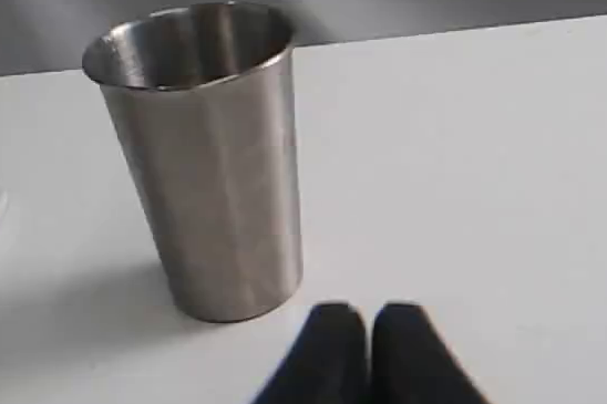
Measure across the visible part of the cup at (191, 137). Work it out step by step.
True size ≈ 13.9 cm
Edge pixels: (187, 7), (197, 318)
Size in pixels = √((197 - 187)² + (318 - 7)²) = 311 px
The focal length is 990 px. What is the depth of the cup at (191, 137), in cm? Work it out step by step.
Distance from the camera = focal length · true size / size in pixels = 990 · 13.9 / 311 = 44.2 cm
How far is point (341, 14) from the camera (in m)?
1.026
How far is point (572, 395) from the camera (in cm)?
38.9
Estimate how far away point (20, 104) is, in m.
0.653
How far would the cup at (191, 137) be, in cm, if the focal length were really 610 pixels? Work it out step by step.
Distance from the camera = focal length · true size / size in pixels = 610 · 13.9 / 311 = 27.3 cm
